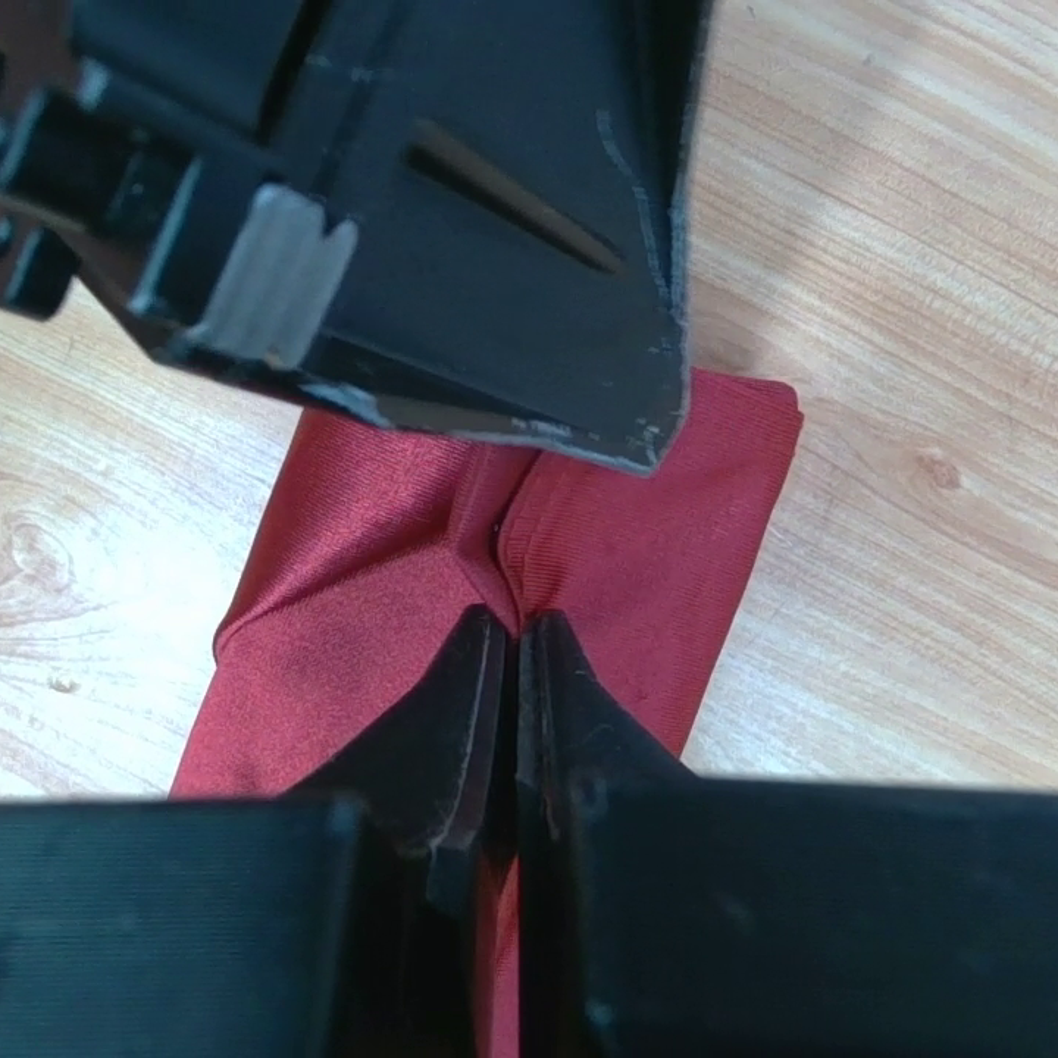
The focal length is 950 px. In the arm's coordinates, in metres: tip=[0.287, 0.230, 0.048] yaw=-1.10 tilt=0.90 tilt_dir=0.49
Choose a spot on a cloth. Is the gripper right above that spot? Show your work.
Cloth: pixel (419, 526)
Going straight down, the gripper lands at: (512, 618)
Error right in the image ≈ -0.017 m
Error up in the image ≈ 0.018 m
Image right, in the arm's axes = (cos(yaw), sin(yaw)) = (cos(-1.10), sin(-1.10)) = (0.454, -0.891)
Image up, in the arm's axes = (-sin(yaw), cos(yaw)) = (0.891, 0.454)
Move = error right * image right + error up * image up = -0.017 * (0.454, -0.891) + 0.018 * (0.891, 0.454) = (0.008, 0.023) m
Target = tip + move = (0.287, 0.230) + (0.008, 0.023) = (0.295, 0.253) m
Distance to move = sqrt(0.008^2 + 0.023^2) = 0.024 m
Lined up (within 0.02 m)? 0.024 >= 0.02, so no
